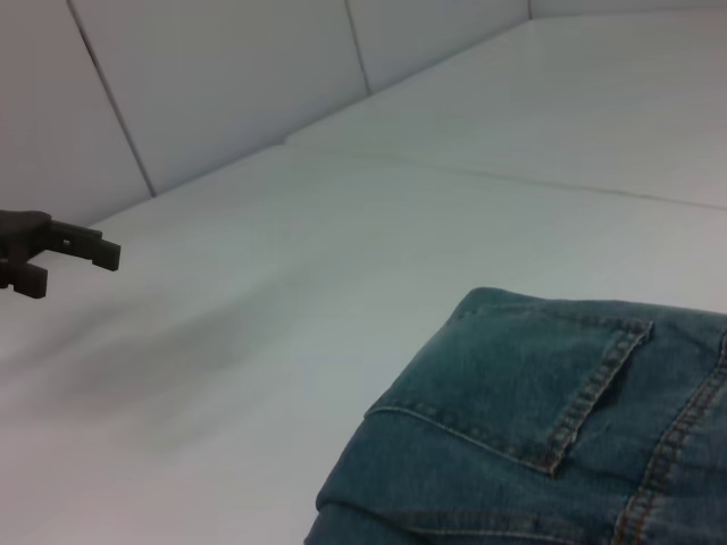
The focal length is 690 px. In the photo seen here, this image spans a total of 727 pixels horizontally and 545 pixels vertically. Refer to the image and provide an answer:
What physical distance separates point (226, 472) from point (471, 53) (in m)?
0.962

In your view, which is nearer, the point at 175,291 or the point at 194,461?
the point at 194,461

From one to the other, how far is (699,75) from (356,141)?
0.424m

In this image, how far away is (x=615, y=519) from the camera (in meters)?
0.278

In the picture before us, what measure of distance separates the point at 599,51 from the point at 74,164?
0.738 meters

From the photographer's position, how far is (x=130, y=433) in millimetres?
471

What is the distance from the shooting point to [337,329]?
518 millimetres

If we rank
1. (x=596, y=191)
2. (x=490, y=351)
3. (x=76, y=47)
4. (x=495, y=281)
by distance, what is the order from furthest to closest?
1. (x=76, y=47)
2. (x=596, y=191)
3. (x=495, y=281)
4. (x=490, y=351)

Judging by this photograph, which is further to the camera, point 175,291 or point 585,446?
point 175,291

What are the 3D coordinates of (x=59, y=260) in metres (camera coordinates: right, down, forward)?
(-0.365, -0.016, 0.815)

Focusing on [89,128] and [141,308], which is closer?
[141,308]

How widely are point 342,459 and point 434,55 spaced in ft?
3.159

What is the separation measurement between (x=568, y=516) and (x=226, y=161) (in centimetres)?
81.4

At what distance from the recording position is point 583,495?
29.1 centimetres

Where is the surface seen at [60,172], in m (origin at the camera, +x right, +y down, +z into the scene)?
(-0.387, -0.128, 0.870)

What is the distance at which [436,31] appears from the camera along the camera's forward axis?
1166 millimetres

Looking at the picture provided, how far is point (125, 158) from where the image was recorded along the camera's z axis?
912 mm

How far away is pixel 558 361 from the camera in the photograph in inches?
14.14

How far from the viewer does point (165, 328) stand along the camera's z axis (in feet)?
1.943

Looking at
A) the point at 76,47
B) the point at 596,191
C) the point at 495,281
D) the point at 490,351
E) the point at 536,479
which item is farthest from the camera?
the point at 76,47

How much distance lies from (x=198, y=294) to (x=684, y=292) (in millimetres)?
407

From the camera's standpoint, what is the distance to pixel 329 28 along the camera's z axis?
104.3 centimetres

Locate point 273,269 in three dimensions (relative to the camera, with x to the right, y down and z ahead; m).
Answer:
(-0.091, -0.004, 0.641)
